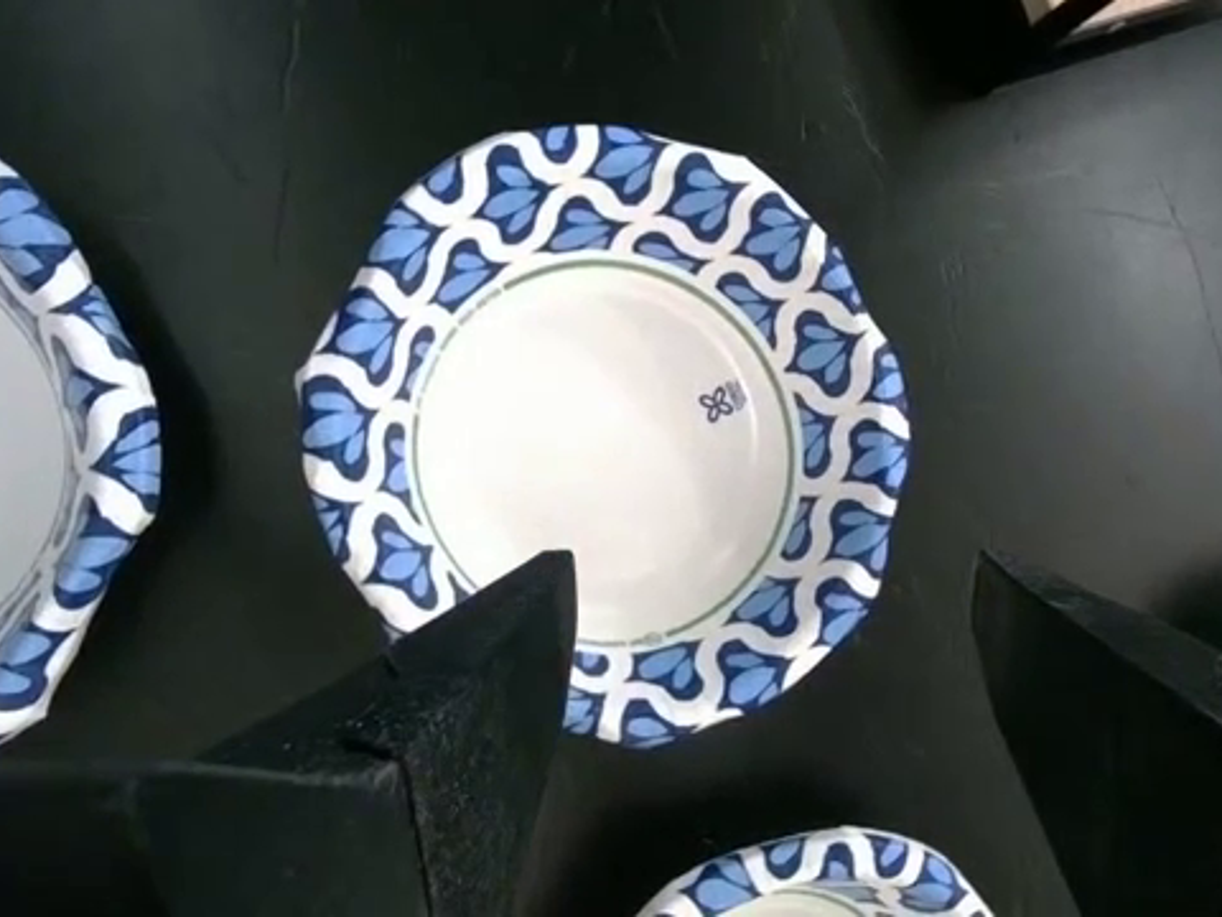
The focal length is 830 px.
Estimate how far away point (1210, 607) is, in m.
0.377
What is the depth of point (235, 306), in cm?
25.4
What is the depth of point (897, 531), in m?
0.326
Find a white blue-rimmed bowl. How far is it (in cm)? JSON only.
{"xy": [34, 462], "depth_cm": 22.8}
